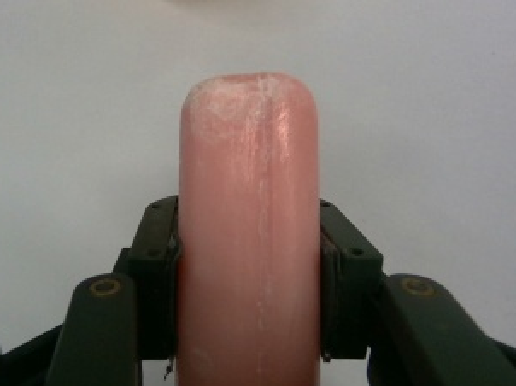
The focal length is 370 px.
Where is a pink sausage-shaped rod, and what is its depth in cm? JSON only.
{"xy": [248, 294], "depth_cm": 7.4}
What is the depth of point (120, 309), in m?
0.064
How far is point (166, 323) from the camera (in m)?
0.076
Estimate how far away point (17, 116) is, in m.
0.195
